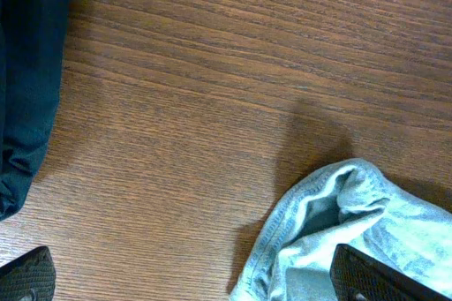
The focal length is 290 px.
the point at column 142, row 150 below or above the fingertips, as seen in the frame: Above.
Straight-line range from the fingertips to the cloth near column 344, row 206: 94 mm.
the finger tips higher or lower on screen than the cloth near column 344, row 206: Lower.
